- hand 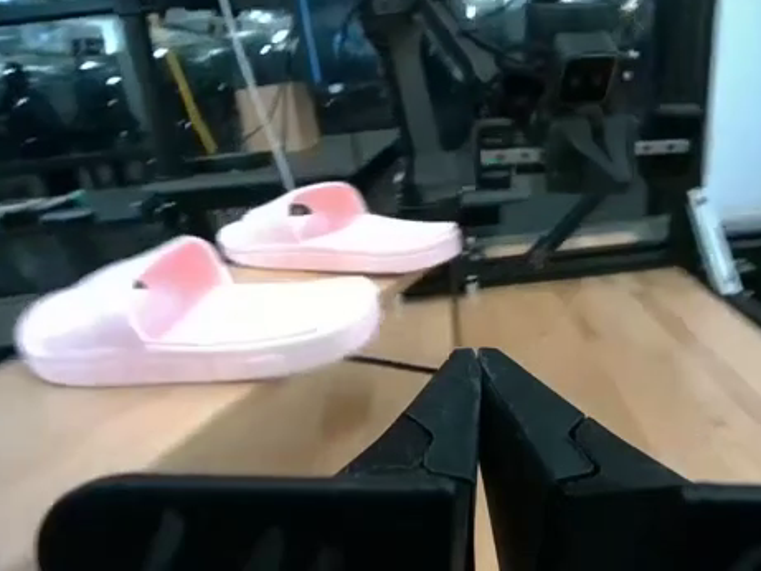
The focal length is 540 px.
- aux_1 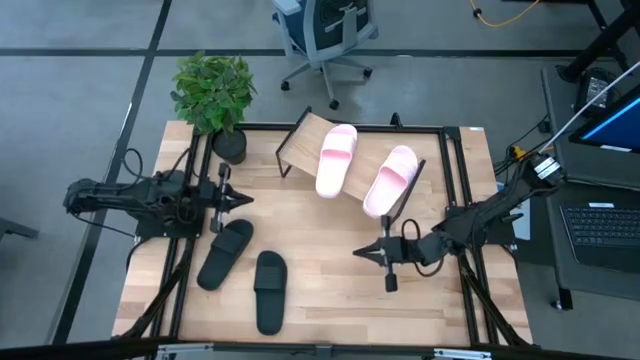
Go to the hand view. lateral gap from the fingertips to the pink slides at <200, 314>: left: 153 millimeters
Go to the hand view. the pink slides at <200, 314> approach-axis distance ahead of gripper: 208 millimeters
